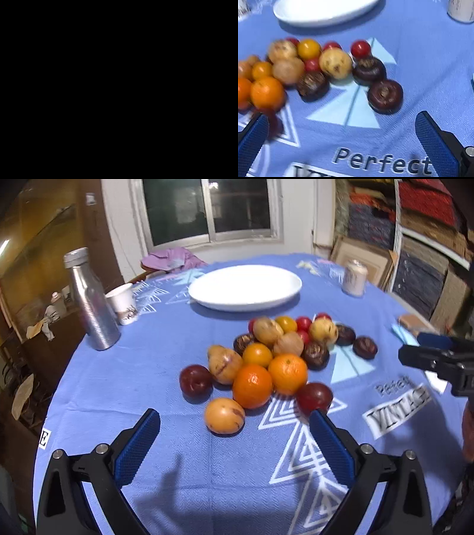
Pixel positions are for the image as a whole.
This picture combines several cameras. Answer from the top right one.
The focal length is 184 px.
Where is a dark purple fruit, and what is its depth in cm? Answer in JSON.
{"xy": [384, 96], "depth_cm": 20.2}
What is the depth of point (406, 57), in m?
0.264
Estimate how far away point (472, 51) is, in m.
0.245
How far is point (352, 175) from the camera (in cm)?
15.5
